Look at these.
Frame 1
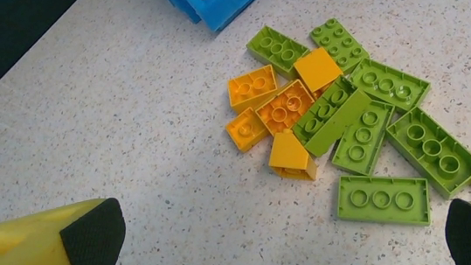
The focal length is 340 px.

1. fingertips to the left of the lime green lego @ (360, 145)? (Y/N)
Y
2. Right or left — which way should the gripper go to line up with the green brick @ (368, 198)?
Right
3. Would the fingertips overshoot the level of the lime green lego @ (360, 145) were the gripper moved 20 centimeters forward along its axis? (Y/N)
Y
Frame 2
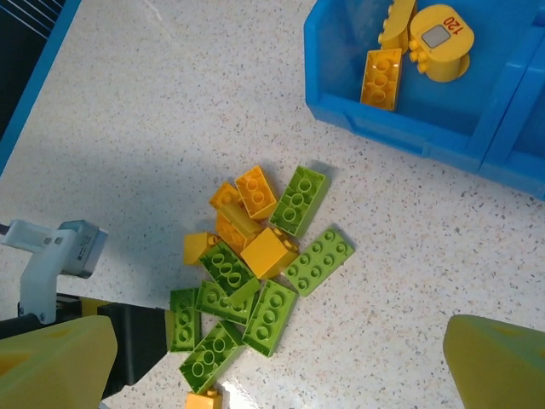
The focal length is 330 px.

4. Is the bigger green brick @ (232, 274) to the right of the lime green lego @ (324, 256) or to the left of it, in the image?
Left
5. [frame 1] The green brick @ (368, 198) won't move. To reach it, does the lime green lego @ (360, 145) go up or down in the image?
Down
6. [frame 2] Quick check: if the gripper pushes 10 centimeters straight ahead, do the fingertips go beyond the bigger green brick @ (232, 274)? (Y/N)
N
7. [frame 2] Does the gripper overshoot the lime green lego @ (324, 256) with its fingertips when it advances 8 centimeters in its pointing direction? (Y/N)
N
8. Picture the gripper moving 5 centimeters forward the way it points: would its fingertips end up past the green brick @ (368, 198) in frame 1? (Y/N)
N
